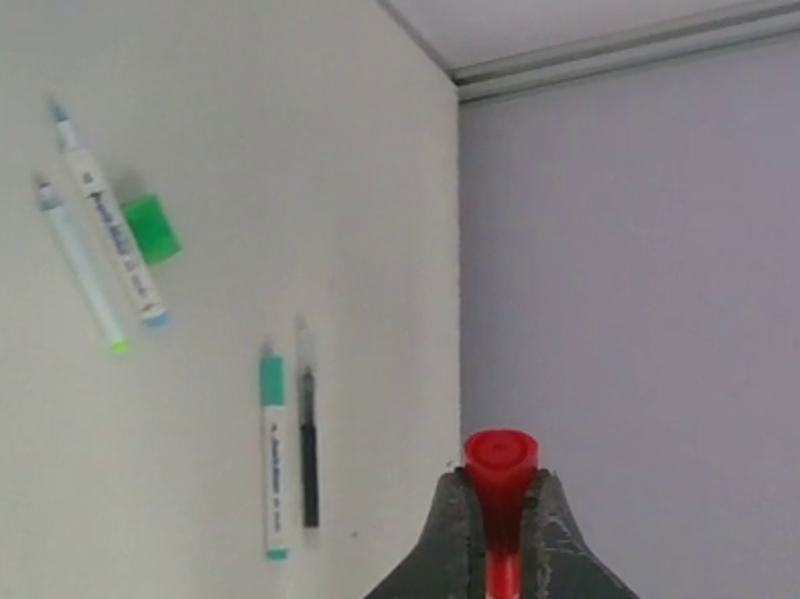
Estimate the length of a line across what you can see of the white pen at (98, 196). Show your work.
Actual span ≈ 11.5 cm
Edges: (51, 97), (159, 325)
Apparent span = √((159 − 51)² + (325 − 97)²) = 252 px
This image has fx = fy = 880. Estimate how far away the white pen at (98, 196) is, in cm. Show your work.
Depth = focal length × actual span / apparent span = 880 × 11.5 / 252 = 40.2 cm
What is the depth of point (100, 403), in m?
0.414
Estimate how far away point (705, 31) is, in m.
0.788
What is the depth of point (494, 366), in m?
0.836
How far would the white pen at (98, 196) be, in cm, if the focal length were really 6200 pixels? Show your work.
Depth = focal length × actual span / apparent span = 6200 × 11.5 / 252 = 282.9 cm
